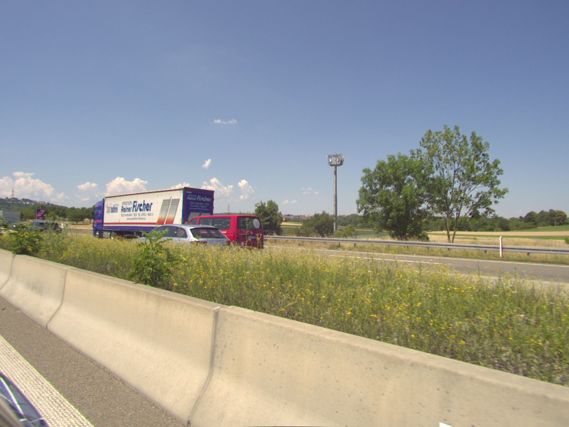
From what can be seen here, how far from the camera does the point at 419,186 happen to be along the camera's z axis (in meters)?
25.7

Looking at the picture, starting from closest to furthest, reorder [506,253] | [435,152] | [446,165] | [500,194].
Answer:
[506,253] < [500,194] < [435,152] < [446,165]

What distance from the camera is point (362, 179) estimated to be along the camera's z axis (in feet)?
92.3

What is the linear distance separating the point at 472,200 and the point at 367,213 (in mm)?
7637

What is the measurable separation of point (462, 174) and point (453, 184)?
2.50 meters

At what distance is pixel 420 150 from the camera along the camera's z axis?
2514 cm

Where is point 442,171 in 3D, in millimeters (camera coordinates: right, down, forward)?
(10897, -2805, 24213)

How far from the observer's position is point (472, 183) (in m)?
21.8

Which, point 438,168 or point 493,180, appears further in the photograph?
point 438,168

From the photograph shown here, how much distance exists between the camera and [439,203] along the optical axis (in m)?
26.9

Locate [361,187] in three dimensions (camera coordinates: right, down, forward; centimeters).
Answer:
(637, -208, 2910)

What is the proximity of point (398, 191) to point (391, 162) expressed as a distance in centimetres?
217

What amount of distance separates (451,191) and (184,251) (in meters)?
24.0

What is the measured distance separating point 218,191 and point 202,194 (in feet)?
4.27

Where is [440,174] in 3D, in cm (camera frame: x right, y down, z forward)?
(1121, -276, 2539)

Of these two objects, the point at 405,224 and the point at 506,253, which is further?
the point at 405,224

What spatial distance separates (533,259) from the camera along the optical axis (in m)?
18.0

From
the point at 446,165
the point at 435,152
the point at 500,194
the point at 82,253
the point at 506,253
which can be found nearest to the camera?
the point at 82,253

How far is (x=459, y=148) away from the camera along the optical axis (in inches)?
937

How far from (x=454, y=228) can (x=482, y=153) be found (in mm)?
5091

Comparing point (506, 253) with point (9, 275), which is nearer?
point (9, 275)

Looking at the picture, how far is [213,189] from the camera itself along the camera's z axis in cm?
2546

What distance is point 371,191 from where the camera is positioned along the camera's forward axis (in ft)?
90.6
